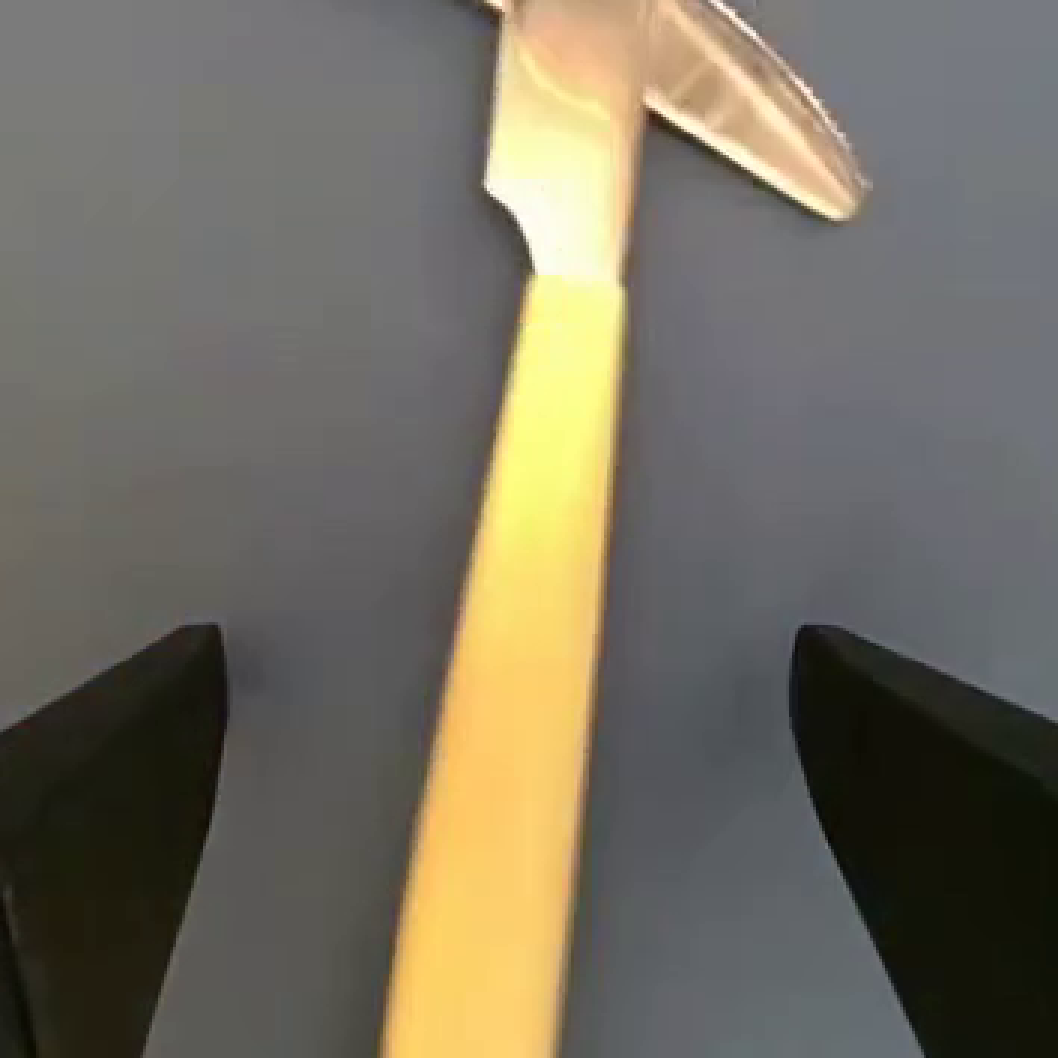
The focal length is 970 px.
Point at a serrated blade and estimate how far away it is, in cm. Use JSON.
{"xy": [727, 91], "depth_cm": 10.4}
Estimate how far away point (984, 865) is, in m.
0.08
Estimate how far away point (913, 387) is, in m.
0.11
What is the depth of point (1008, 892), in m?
0.07
